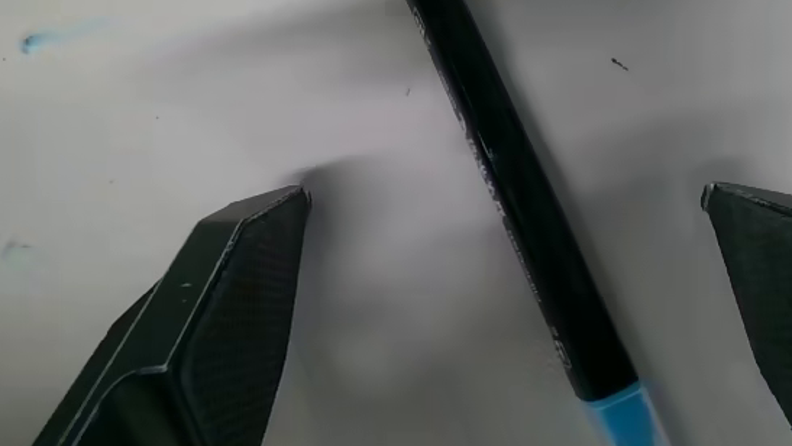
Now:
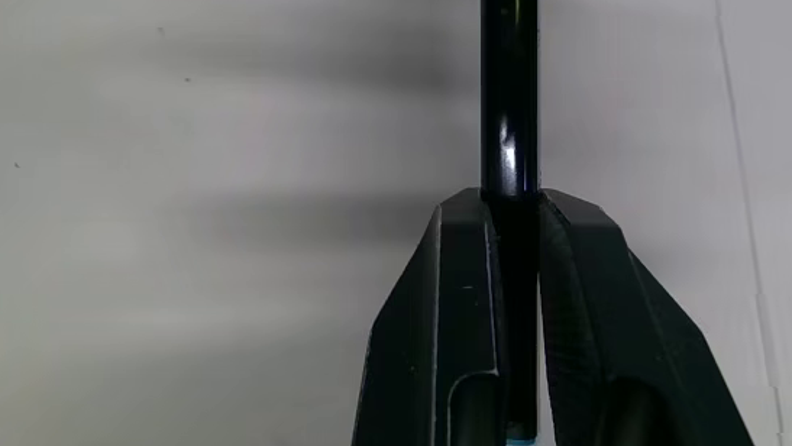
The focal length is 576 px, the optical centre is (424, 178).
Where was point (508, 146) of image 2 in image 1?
moved
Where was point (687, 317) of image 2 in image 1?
on the gripper
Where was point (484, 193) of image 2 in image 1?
on the gripper
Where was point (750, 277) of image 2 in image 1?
out of view
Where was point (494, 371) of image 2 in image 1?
on the gripper
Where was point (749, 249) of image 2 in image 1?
out of view
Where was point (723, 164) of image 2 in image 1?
out of view
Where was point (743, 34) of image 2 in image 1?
out of view
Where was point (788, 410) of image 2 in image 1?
out of view
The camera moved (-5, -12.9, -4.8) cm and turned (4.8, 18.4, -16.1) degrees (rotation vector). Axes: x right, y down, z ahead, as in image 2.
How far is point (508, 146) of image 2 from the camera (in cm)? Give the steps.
Match in image 1: it moved, so can't triangulate
Estimated depth ≈ 9.5 cm
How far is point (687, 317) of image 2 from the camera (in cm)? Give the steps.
Match in image 1: it moves with the camera, so can't triangulate
Estimated depth ≈ 6.7 cm
